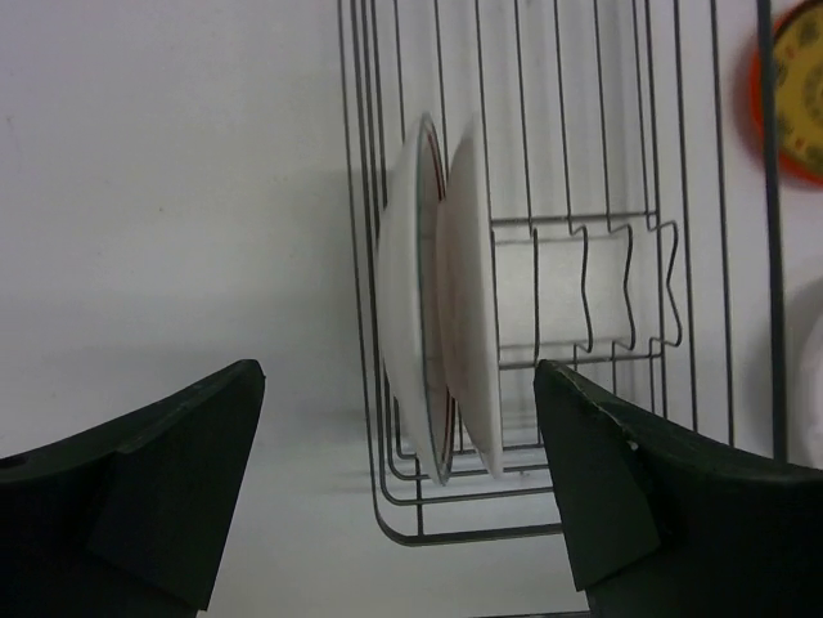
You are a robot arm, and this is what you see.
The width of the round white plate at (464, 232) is 0.023 m.
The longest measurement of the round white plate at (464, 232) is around 0.132 m.
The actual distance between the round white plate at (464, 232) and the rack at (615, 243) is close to 0.241 m.
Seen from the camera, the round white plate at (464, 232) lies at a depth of 0.202 m.
